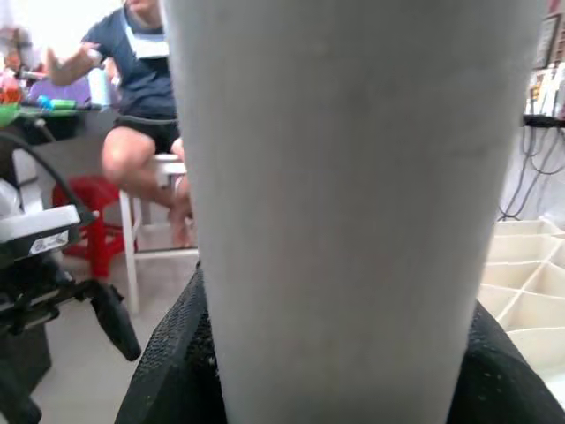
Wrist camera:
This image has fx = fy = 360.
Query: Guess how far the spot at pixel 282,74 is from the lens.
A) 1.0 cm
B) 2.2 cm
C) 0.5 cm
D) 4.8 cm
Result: D
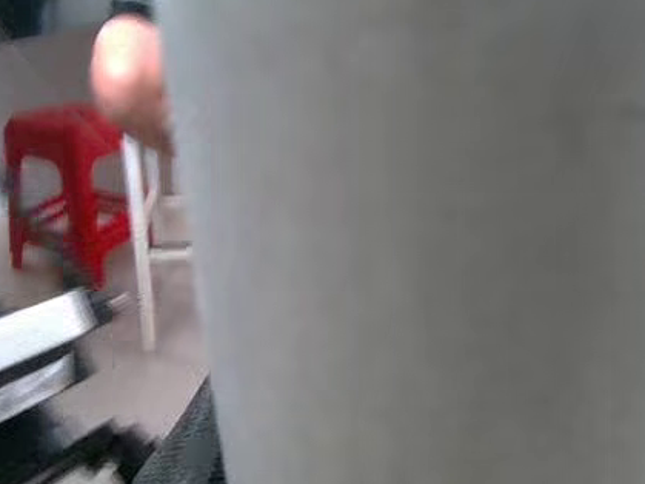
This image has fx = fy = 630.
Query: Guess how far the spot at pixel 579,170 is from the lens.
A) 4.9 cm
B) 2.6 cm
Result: A
